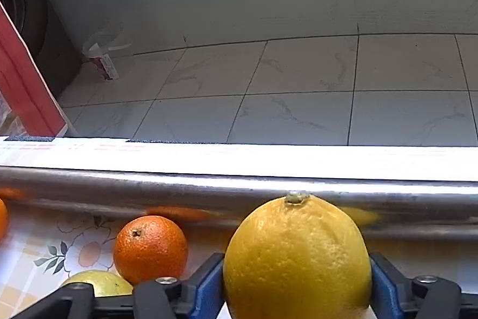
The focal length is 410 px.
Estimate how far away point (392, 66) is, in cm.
107.8
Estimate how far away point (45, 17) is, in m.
1.165
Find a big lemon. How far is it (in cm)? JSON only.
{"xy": [298, 277], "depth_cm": 10.8}
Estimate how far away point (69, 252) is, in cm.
21.4
